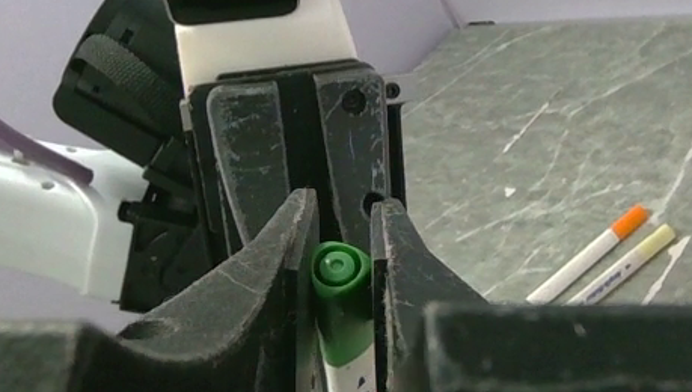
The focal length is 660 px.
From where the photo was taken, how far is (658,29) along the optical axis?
0.674 m

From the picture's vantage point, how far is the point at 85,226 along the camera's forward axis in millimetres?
305

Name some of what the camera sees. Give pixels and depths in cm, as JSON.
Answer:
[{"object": "green cap", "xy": [338, 276], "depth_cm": 13.4}]

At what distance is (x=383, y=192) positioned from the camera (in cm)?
20.2

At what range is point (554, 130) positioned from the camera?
2.123 feet

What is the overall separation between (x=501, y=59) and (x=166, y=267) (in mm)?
617

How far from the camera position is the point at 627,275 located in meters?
0.470

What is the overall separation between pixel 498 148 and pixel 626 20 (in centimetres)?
22.6

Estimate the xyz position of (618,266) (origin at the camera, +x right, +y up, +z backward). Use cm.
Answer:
(19.8, -5.1, -47.1)

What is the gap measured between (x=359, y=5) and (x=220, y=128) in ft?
2.436

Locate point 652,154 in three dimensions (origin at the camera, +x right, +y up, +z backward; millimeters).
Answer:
(262, 35, -546)

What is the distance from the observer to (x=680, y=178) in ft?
1.674

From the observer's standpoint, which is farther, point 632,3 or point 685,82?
point 632,3

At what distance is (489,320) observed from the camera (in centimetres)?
3.5

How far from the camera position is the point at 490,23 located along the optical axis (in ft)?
3.015

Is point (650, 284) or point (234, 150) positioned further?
point (650, 284)

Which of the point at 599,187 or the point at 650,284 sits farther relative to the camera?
the point at 599,187

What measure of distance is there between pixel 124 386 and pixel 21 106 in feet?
2.425
